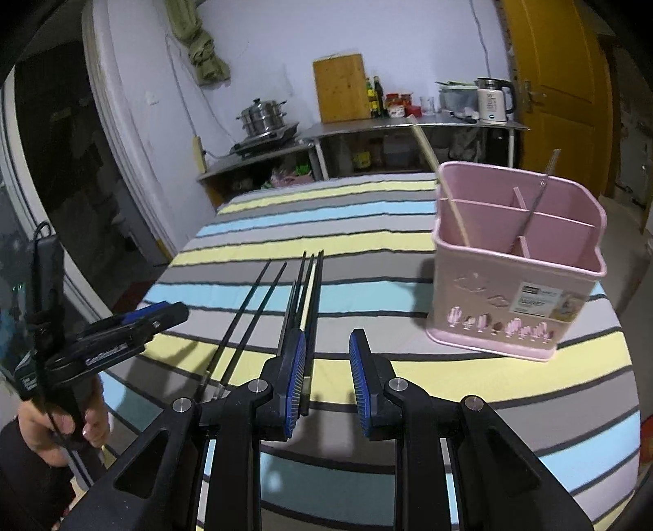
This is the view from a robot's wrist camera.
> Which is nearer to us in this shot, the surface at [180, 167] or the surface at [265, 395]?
The surface at [265, 395]
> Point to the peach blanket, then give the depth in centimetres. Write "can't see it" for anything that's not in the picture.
can't see it
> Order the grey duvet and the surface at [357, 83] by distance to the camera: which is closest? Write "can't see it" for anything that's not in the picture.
can't see it
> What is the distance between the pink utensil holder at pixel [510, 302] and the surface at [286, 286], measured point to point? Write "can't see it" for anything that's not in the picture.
About 26.1 cm
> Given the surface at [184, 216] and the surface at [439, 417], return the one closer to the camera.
The surface at [439, 417]
